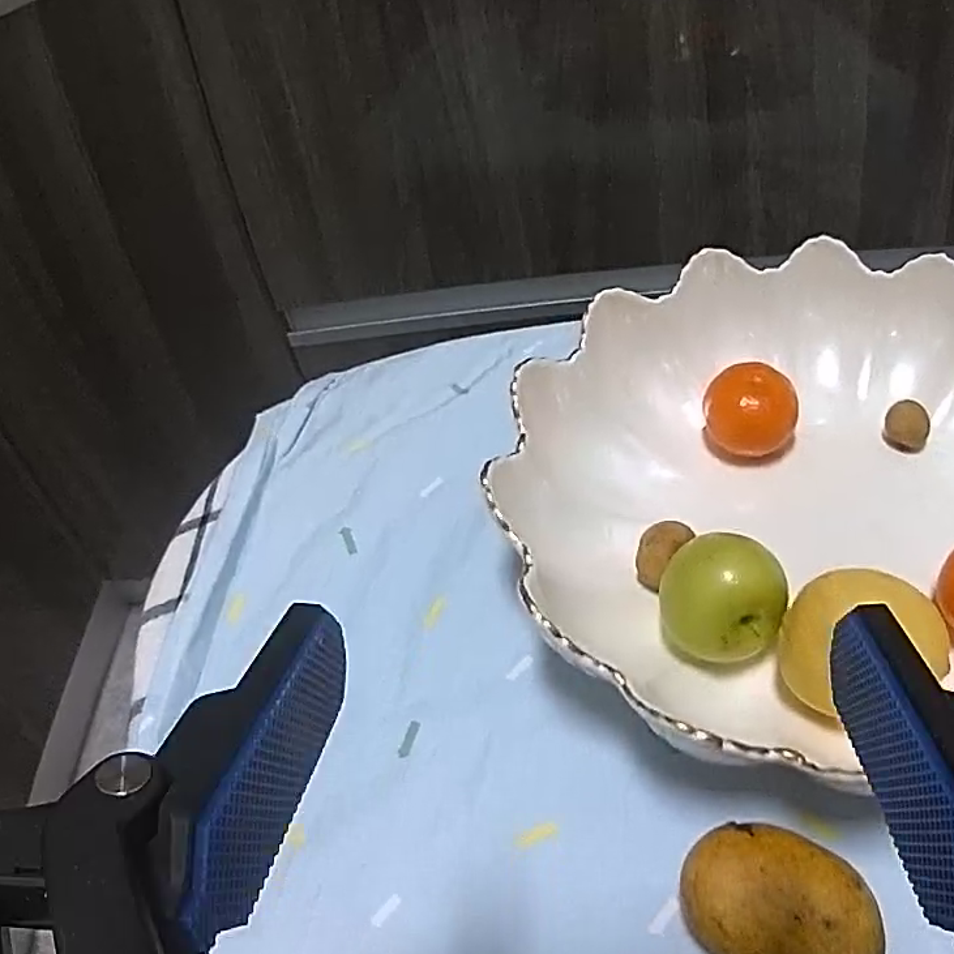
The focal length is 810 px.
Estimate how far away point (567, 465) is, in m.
0.34
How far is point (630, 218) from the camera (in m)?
0.57
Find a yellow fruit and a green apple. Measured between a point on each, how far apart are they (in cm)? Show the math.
Yellow fruit: pixel (809, 628), depth ≈ 25.4 cm
Green apple: pixel (723, 587), depth ≈ 27.3 cm
Difference across the image ≈ 2.8 cm
Depth difference = 27.3 − 25.4 = 1.9 cm
Total distance = √(difference across the image² + depth difference²) = √(2.8² + 1.9²) = 3.4 cm
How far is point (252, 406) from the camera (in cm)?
67.6
